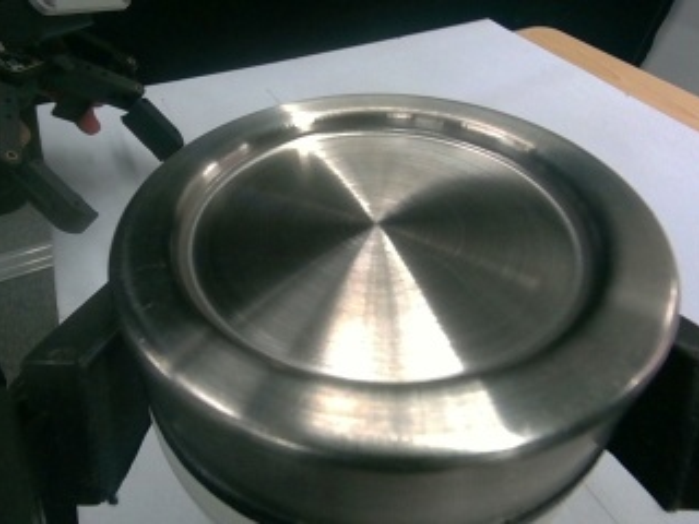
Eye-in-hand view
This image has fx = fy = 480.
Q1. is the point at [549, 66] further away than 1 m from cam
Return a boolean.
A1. false

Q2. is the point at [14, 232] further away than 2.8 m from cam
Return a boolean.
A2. false

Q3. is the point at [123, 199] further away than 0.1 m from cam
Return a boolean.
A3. true

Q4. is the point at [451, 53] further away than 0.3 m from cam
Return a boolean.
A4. true

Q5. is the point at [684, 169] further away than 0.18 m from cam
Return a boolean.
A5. true

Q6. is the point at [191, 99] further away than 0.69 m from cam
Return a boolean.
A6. false

